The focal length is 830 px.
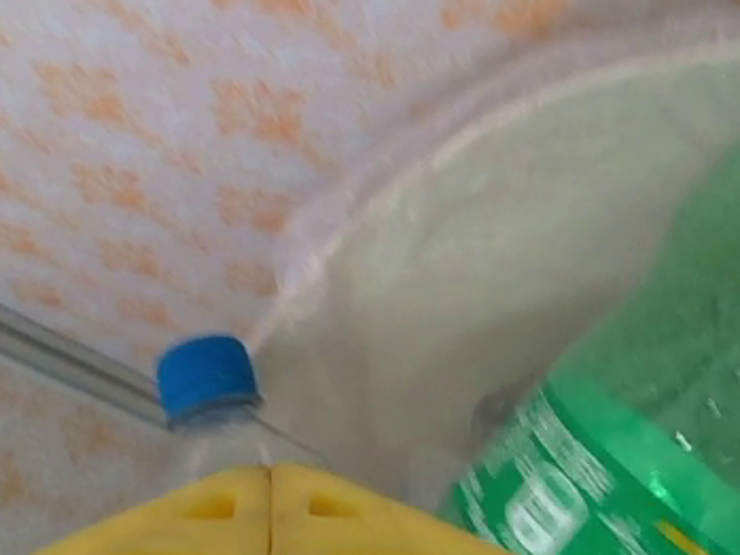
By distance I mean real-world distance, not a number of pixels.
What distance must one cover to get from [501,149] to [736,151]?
0.064 m

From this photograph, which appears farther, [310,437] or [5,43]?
[5,43]

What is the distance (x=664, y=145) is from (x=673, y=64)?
33 mm

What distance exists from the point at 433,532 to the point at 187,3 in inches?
11.94

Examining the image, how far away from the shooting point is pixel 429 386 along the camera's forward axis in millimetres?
319

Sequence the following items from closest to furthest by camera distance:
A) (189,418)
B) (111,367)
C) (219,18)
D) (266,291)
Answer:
(189,418) < (219,18) < (266,291) < (111,367)

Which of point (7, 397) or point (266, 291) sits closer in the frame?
point (266, 291)

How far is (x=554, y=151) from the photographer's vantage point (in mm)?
256

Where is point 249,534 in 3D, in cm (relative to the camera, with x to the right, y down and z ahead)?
(-1.1, 2.3, 7.5)

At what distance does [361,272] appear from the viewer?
284 millimetres

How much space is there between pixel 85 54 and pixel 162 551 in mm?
352

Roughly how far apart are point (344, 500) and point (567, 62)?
0.191 m

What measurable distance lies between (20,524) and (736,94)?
0.693 meters

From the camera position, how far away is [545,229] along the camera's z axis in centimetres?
28.3

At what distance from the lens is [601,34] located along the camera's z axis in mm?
315

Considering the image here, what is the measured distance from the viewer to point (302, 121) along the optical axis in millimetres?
396

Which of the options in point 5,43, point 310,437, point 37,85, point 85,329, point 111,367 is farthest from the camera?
point 111,367

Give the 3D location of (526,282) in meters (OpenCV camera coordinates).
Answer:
(0.054, 0.001, 0.301)

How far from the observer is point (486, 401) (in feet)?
1.092

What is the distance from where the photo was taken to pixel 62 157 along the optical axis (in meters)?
0.468

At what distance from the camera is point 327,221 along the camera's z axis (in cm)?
28.1

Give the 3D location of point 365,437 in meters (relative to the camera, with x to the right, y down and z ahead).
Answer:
(-0.002, 0.057, 0.310)
